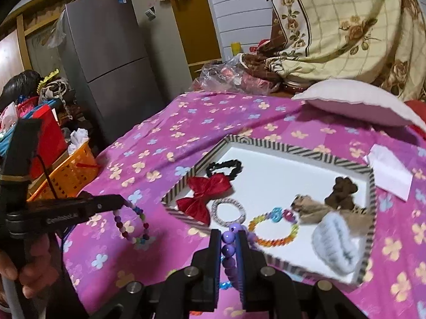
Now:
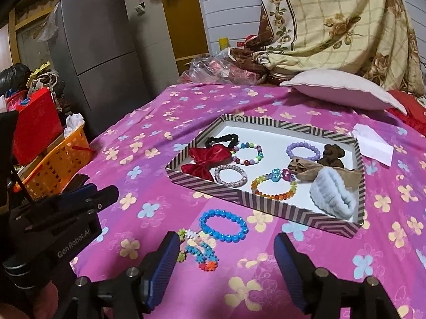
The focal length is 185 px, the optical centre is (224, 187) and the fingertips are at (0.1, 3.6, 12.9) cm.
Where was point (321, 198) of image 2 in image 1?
[323, 249]
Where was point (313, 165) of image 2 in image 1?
[319, 207]
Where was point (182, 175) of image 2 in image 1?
[177, 212]
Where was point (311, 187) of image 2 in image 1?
[314, 231]
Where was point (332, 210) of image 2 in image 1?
[332, 264]
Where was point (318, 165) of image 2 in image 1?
[325, 206]
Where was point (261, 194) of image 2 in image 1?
[257, 239]
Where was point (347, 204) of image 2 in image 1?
[349, 260]
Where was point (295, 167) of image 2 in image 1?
[299, 207]
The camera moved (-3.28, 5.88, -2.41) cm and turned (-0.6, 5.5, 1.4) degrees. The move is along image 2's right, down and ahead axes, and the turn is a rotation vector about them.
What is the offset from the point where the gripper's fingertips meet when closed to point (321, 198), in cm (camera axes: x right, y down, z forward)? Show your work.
Match in image 1: (323, 249)
Lens distortion: too large to triangulate
Depth: about 24.2 cm
Right of the camera: about 14.1 cm
Down from the camera: about 1.6 cm
From the fingertips = (right, down, depth) - fingertips = (14.1, 1.6, 24.2) - (0.1, 3.6, 12.9) = (14.0, -2.0, 11.3) cm
Between the fingers? no
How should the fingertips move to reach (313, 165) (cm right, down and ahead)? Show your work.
Match in image 1: (319, 207)
Lens distortion: too large to triangulate
Depth: about 27.4 cm
Right of the camera: about 14.3 cm
Down from the camera: about -3.5 cm
From the fingertips = (right, down, depth) - fingertips = (14.3, -3.5, 27.4) - (0.1, 3.6, 12.9) = (14.2, -7.1, 14.5) cm
Between the fingers? no
